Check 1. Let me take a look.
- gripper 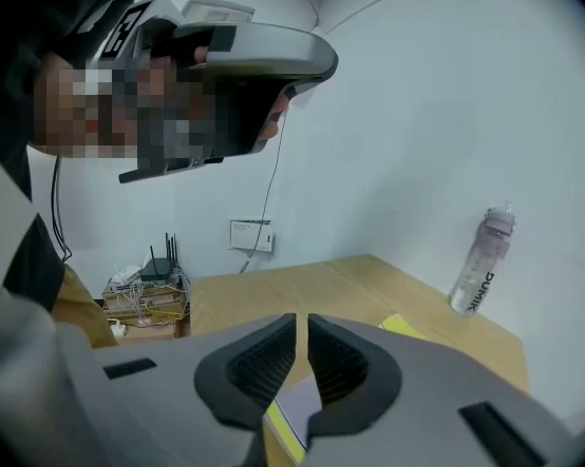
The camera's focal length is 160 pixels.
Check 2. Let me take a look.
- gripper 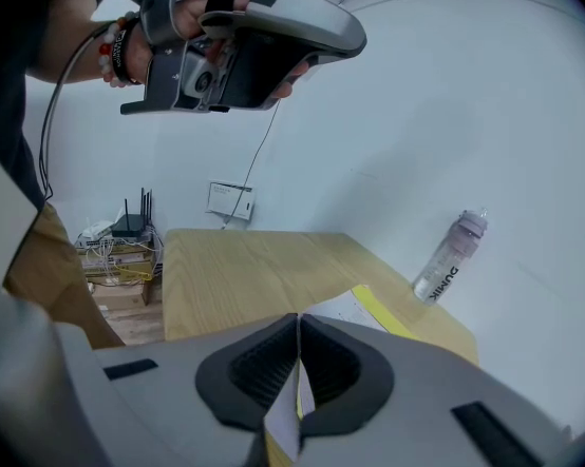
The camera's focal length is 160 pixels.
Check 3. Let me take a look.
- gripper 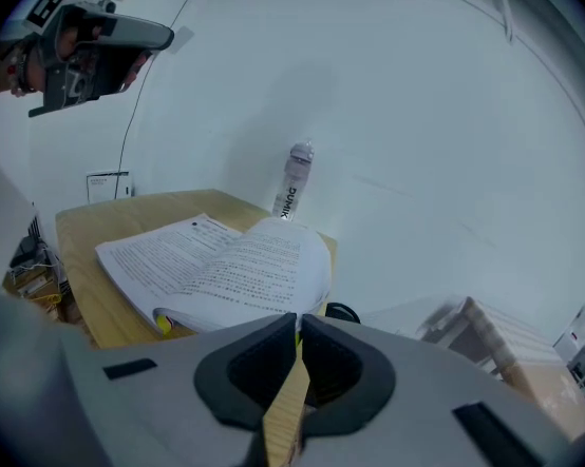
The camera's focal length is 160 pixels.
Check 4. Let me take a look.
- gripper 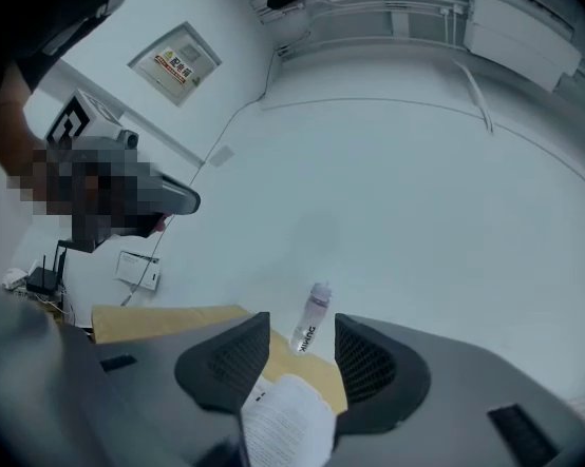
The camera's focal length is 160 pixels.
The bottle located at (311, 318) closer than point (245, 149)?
Yep.

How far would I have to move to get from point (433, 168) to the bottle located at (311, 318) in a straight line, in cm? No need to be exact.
83

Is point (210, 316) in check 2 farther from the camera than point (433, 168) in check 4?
Nope.

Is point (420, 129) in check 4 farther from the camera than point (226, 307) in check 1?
Yep.

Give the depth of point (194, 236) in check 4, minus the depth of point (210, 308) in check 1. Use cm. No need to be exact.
82

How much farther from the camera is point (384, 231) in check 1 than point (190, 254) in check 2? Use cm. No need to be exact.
30

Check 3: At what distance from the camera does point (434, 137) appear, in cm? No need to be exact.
38

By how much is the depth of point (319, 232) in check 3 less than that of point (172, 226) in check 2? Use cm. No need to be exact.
35

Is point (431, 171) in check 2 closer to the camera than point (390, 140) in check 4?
Yep.

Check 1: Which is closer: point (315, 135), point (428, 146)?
point (428, 146)

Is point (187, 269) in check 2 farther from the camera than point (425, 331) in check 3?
Nope.

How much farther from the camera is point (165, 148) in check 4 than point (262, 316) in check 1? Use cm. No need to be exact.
60

